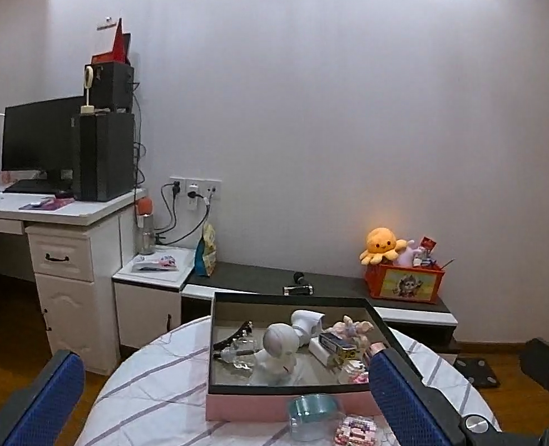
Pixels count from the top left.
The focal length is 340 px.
**Which object, pixel <84, 309> or pixel <264, 380>, has more distance to the camera?**
Pixel <84, 309>

**Which object, pixel <493, 325> or pixel <134, 80>, has more distance to the camera?**
Pixel <493, 325>

**How far is pixel <141, 77> from where the picture was taken?**
4.8 feet

